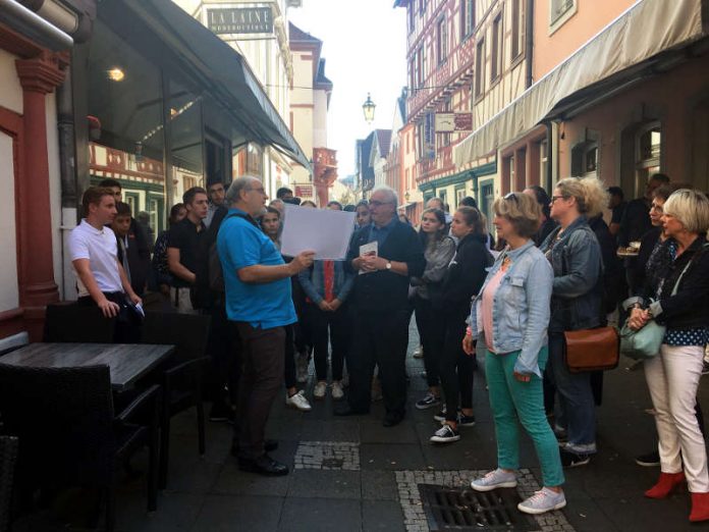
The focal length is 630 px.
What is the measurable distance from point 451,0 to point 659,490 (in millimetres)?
23453

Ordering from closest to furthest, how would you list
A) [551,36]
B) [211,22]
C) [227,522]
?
[227,522] < [211,22] < [551,36]

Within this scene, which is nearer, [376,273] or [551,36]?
[376,273]

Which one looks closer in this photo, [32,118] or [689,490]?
[689,490]

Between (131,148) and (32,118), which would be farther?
(131,148)

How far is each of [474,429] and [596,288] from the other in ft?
4.88

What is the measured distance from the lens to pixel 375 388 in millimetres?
5645

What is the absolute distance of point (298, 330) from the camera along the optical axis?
19.6 ft

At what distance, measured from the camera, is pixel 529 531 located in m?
3.21

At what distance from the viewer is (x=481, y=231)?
462 cm

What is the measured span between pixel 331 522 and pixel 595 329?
1911 millimetres

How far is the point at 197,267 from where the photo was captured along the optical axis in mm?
4414

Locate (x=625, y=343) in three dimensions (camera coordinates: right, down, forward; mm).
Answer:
(1485, 426, 3432)

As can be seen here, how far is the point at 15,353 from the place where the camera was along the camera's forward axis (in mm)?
3539

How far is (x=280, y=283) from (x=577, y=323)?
1.83 m

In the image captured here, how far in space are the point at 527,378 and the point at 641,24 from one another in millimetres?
2927

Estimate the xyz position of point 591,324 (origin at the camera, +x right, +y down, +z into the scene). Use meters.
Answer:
(1.45, 0.36, 3.84)

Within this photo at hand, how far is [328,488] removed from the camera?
3654mm

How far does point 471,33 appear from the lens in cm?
2048

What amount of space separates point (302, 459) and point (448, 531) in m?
1.22

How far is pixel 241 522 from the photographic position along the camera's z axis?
10.6 feet

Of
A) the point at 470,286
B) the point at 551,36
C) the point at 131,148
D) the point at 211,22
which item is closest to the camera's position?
the point at 470,286

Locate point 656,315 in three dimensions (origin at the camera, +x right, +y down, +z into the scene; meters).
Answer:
(1.60, 0.26, 3.33)
